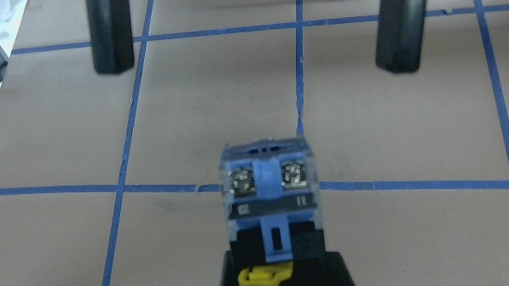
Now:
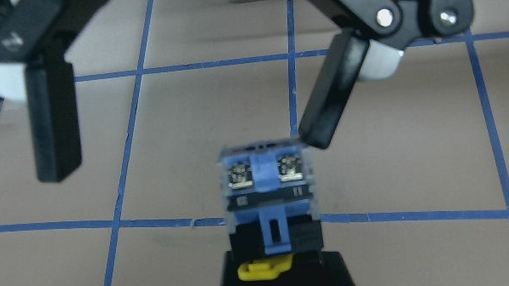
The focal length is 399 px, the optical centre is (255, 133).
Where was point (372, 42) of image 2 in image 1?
moved
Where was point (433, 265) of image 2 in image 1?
[436, 234]
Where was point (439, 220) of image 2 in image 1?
[444, 189]
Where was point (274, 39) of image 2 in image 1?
[281, 8]
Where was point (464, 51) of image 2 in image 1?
[474, 23]
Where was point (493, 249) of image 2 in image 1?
[496, 219]
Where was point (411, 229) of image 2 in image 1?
[415, 198]
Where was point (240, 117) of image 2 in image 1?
[246, 84]
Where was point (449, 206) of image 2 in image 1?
[454, 176]
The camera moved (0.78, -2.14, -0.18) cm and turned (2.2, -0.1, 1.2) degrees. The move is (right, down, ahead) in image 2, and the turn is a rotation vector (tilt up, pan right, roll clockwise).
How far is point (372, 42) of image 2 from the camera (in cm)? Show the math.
Match in image 1: it moved, so can't triangulate
Depth by eye ~ 12.6 cm
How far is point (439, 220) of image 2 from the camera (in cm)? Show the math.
Match in image 1: (444, 189)
Lens distortion: small
Corrected for the turn = (444, 189) rotated by (-2.2, 0.1, -1.2) degrees = (447, 201)
Parallax in y = 201 - 220 = -19 px
Pixels from centre = 201 - 133 = 68 px
Depth = (focal length * move down - pixels from centre * move ahead) / parallax = (399 * (-2.14) - 68 * (-0.18)) / (-19) = (-853.86 - (-12.24)) / (-19) = -841.62 / (-19) = 44.3 cm
